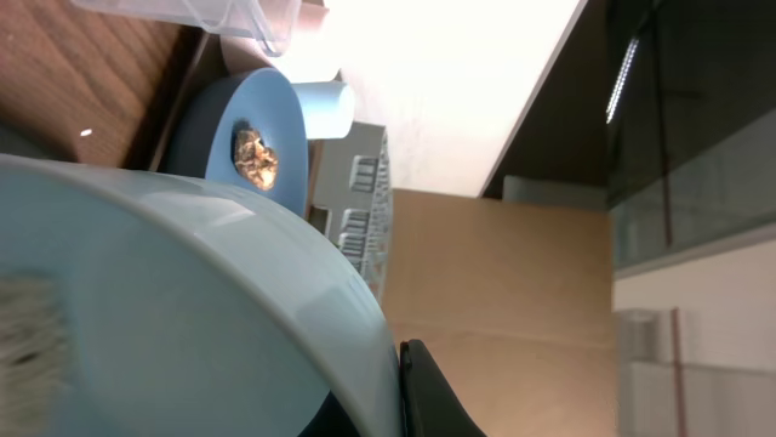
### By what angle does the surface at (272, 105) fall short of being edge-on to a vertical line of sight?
37 deg

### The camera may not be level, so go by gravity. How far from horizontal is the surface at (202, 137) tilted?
77 deg

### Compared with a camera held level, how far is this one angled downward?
5 deg

